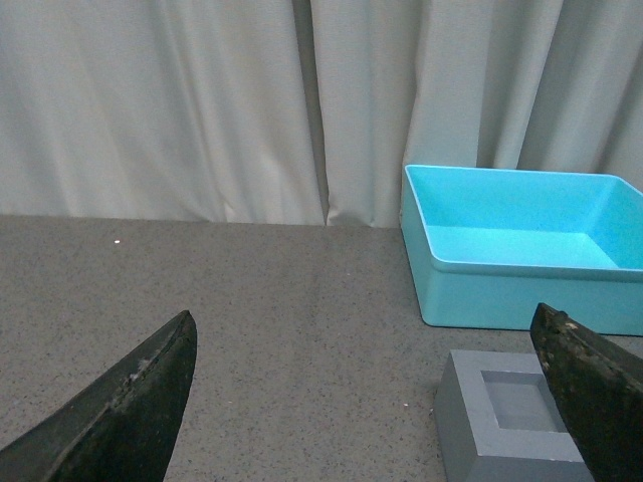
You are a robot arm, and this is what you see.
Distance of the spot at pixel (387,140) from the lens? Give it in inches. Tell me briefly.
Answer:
The spot at pixel (387,140) appears at a camera distance of 23.1 inches.
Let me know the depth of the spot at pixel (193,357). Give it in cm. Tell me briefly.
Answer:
The spot at pixel (193,357) sits 9.6 centimeters from the camera.
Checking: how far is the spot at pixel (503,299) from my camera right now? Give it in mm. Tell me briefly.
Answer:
The spot at pixel (503,299) sits 430 millimeters from the camera.
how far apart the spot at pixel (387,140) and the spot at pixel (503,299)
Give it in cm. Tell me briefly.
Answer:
Between the spot at pixel (387,140) and the spot at pixel (503,299), the distance is 28.2 centimeters.
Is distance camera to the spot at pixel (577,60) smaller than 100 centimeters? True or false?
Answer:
True
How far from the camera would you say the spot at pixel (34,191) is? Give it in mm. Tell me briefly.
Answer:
The spot at pixel (34,191) sits 636 millimeters from the camera.
